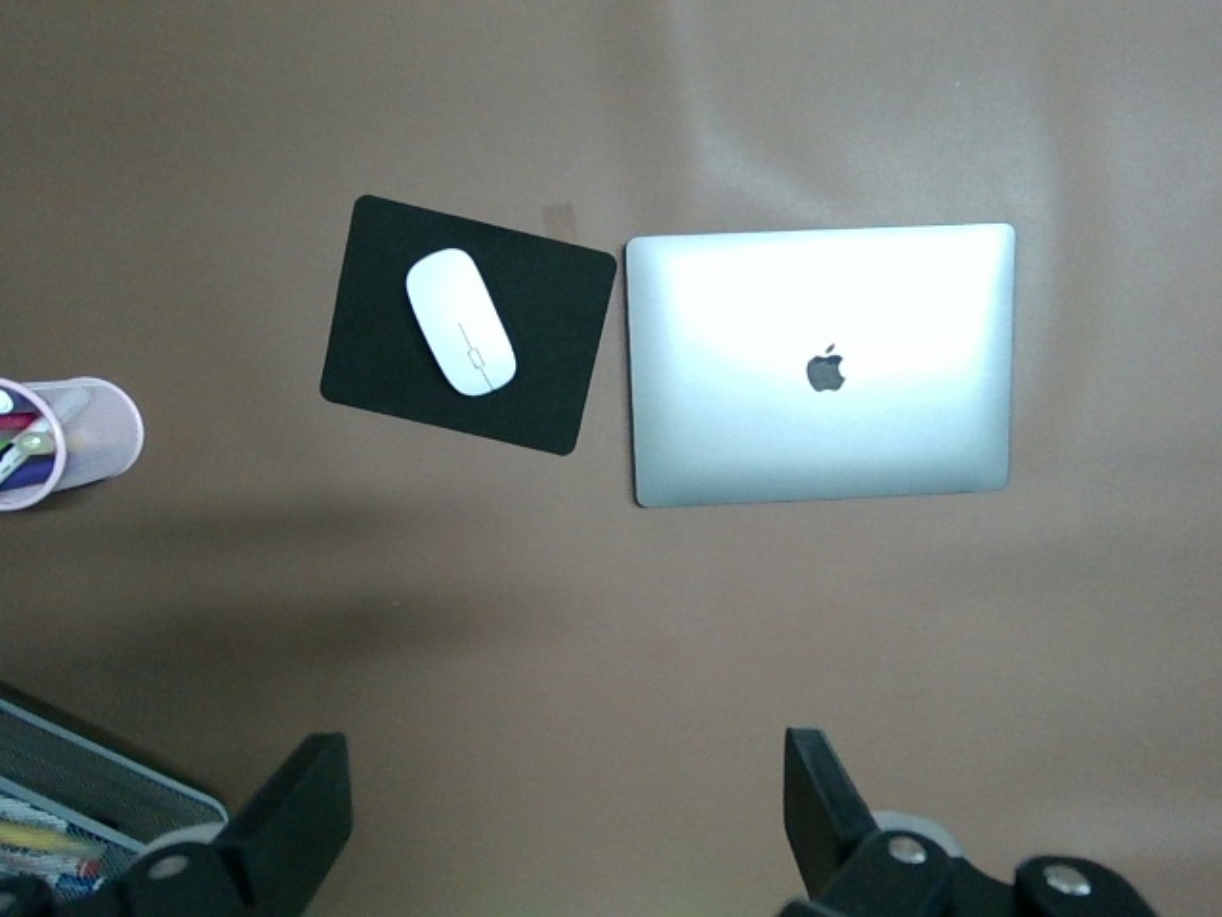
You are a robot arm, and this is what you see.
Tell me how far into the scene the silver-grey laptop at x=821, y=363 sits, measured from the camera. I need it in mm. That's 582 millimeters.
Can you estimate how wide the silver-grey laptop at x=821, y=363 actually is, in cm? Looks like 20.8 centimeters.
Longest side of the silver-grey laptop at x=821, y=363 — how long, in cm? I'd say 30.2 centimeters.
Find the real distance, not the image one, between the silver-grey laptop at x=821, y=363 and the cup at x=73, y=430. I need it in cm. Around 55.3 centimeters.
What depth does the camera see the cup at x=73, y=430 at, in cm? Around 51.9 centimeters.
